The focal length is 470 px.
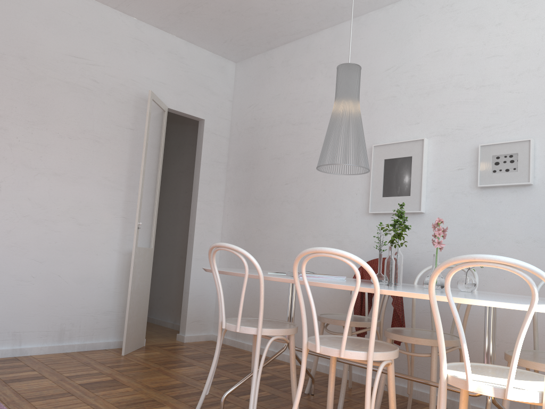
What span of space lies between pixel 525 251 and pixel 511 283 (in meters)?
0.21

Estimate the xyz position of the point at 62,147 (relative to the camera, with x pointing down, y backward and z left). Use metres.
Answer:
(-0.52, -3.77, 1.68)

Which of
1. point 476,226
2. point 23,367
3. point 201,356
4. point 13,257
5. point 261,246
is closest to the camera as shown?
point 476,226

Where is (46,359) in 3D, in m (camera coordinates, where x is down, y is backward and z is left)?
(1.08, -3.47, 1.66)

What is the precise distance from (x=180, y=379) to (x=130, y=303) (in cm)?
92

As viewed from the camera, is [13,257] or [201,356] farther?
[201,356]

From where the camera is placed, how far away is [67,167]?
379 cm

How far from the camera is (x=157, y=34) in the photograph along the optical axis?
439 cm

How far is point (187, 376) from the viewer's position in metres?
3.29

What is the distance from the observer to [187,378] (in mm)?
3246

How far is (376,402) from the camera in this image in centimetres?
256

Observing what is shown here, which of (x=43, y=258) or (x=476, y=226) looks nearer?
(x=476, y=226)

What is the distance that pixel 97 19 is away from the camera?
3.99 m

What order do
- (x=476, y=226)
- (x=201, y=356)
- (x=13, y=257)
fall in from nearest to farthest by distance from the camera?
(x=476, y=226) < (x=13, y=257) < (x=201, y=356)

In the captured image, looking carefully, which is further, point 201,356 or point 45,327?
point 201,356

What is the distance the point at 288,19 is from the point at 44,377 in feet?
10.9

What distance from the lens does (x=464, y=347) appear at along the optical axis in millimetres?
1514

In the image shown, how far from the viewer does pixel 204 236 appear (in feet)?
15.5

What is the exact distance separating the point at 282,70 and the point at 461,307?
2.71m

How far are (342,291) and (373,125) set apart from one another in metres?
1.32

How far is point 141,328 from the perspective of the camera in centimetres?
412

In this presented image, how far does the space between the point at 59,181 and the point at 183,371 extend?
1.78 meters

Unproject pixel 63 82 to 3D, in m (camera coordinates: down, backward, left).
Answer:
(-1.04, -3.78, 1.68)
